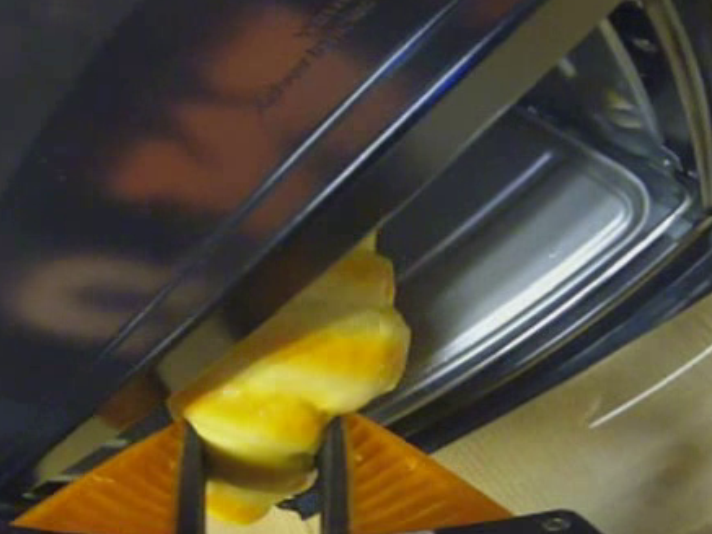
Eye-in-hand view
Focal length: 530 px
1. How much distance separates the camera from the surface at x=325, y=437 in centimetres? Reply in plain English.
The range from the camera to the surface at x=325, y=437 is 12.4 cm.
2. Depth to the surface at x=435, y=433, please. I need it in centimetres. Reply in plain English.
From where the picture was taken, the surface at x=435, y=433 is about 22.5 cm away.
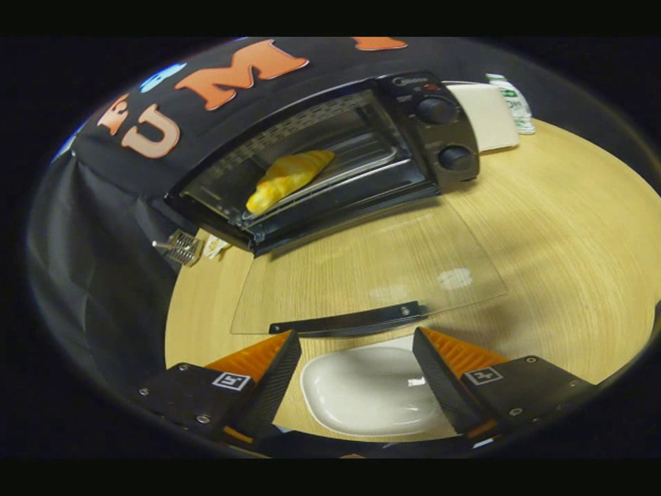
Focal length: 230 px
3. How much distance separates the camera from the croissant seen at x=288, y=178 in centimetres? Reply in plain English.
The range from the camera to the croissant seen at x=288, y=178 is 27.8 cm.
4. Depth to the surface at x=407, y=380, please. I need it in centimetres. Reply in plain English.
From where the picture was taken, the surface at x=407, y=380 is about 14.2 cm away.
